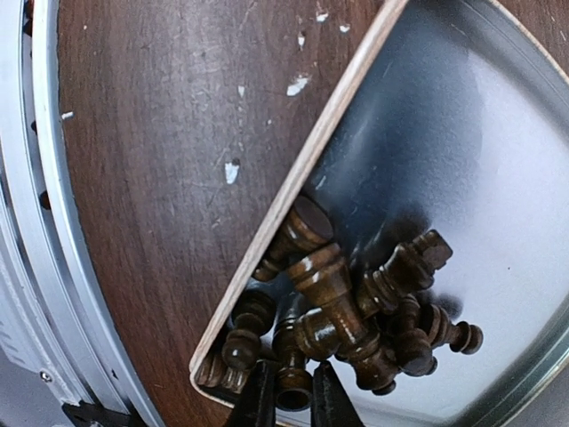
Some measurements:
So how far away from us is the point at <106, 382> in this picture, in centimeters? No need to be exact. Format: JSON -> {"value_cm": 13}
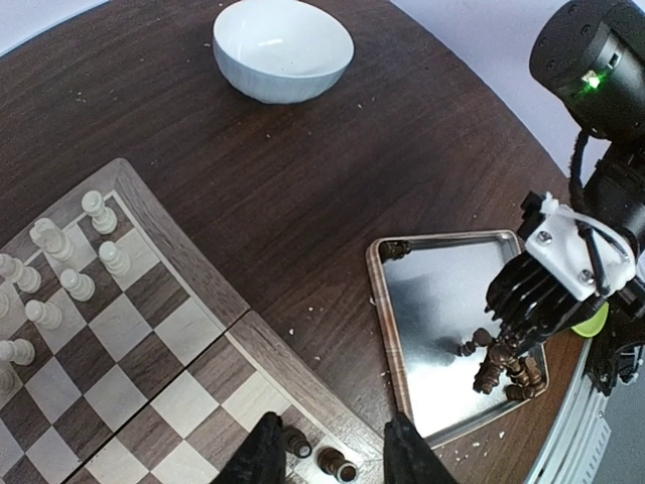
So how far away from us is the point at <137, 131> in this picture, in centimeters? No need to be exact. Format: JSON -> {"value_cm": 24}
